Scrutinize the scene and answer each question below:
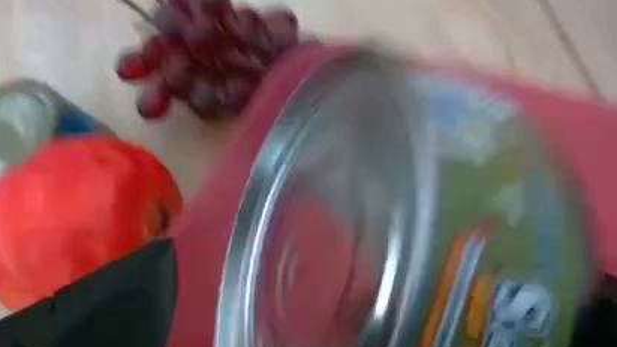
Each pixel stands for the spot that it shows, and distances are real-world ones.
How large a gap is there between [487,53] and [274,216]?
0.482 feet

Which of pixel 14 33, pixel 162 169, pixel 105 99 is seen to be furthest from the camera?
pixel 14 33

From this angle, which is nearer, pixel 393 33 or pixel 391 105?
pixel 391 105

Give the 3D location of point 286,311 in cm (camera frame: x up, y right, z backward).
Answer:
(-2.5, -0.4, -8.8)

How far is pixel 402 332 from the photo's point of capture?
7.7 centimetres

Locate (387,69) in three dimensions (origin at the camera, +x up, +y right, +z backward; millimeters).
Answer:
(20, 15, -93)

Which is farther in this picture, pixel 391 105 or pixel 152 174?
pixel 152 174

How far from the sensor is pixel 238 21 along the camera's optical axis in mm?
201

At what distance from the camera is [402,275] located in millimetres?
78

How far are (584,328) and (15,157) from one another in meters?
0.225

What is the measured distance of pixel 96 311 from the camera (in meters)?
0.069

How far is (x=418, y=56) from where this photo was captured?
8.43 inches

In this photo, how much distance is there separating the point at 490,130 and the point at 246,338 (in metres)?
0.057

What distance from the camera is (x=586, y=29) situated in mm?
192

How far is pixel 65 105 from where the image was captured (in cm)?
22.9

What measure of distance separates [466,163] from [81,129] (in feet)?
0.663

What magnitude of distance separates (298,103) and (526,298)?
0.177 feet

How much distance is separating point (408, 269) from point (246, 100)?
138 mm

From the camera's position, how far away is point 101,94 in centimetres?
27.9

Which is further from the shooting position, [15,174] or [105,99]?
[105,99]

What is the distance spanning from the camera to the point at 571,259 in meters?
0.076

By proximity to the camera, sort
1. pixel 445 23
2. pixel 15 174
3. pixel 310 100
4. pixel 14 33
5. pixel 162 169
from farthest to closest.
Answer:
pixel 14 33, pixel 445 23, pixel 162 169, pixel 15 174, pixel 310 100

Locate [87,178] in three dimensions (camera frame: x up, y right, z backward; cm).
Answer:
(-0.2, -7.6, -16.3)
